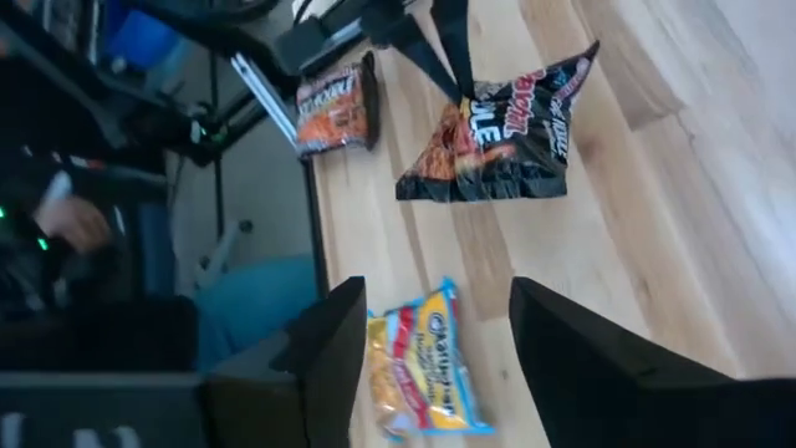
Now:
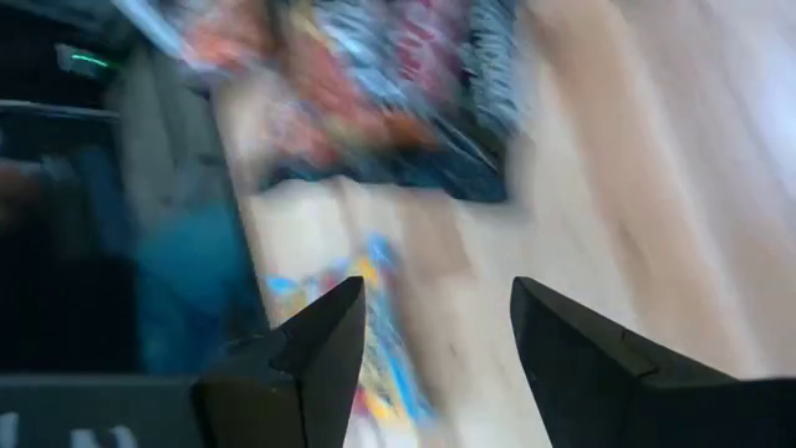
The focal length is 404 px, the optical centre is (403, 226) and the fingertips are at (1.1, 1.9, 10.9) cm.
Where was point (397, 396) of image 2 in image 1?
[460, 408]
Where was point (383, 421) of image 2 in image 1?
[445, 429]
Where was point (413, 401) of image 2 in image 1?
[472, 413]
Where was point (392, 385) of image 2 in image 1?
[456, 398]
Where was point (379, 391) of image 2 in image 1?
[444, 403]
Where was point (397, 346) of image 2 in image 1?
[463, 367]
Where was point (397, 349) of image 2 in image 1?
[462, 369]
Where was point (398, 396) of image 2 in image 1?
[461, 408]
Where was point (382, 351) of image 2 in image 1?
[451, 370]
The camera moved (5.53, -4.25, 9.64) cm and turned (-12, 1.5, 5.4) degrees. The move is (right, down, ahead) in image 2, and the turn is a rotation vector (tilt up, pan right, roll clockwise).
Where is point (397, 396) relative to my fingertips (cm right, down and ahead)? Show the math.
Same point in image 1: (460, 408)
Lens distortion: small
Without the rotation = (460, 408) rotated by (12, -1.5, -5.4) degrees = (458, 308)
Shift in y = 308 - 396 = -88 px
Pixels from centre = 308 - 226 = 82 px
Depth = (focal length · move down - pixels from centre · move ahead) / shift = (404 · (-4.25) - 82 · 9.64) / (-88) = (-1717 - 790.48) / (-88) = -2507.48 / (-88) = 28.5 cm
Right of the camera = (x - centre x) · depth / focal length = (397 - 403) · 28.5 / 404 = -0.4 cm
Down from the camera = (y - centre y) · depth / focal length = (396 - 226) · 28.5 / 404 = 12.0 cm
Offset = (right, down, depth) - fingertips = (-0.4, 12.0, 28.5) - (1.1, 1.9, 10.9) = (-1.5, 10.1, 17.6) cm
Would the fingertips close on that exact spot? no
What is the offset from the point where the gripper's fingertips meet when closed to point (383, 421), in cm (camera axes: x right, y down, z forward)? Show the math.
Same point in image 1: (445, 429)
Lens distortion: small
Without the rotation = (445, 429) rotated by (12, -1.5, -5.4) degrees = (445, 328)
Shift in y = 328 - 421 = -93 px
Pixels from centre = 328 - 226 = 102 px
Depth = (focal length · move down - pixels from centre · move ahead) / shift = (404 · (-4.25) - 102 · 9.64) / (-93) = (-1717 - 983.28) / (-93) = -2700.28 / (-93) = 29.0 cm
Right of the camera = (x - centre x) · depth / focal length = (383 - 403) · 29.0 / 404 = -1.4 cm
Down from the camera = (y - centre y) · depth / focal length = (421 - 226) · 29.0 / 404 = 14.0 cm
Offset = (right, down, depth) - fingertips = (-1.4, 14.0, 29.0) - (1.1, 1.9, 10.9) = (-2.5, 12.1, 18.1) cm
Would the fingertips close on that exact spot? no
